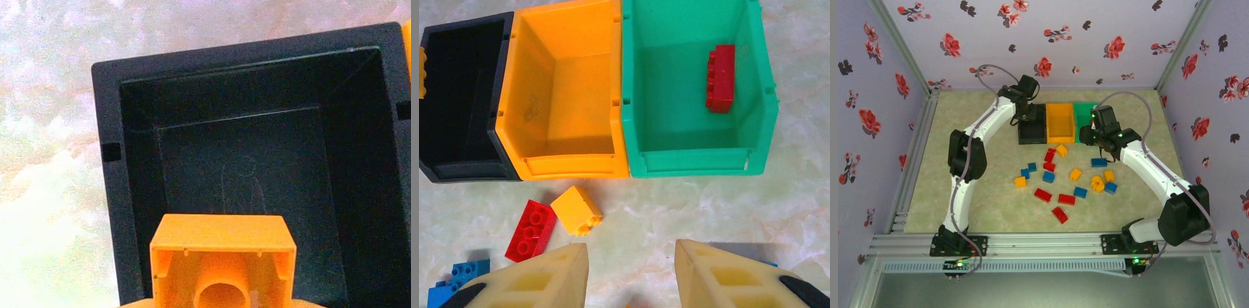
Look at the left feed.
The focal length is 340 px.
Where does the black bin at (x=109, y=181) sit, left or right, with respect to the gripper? Left
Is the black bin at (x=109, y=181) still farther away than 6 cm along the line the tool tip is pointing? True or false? False
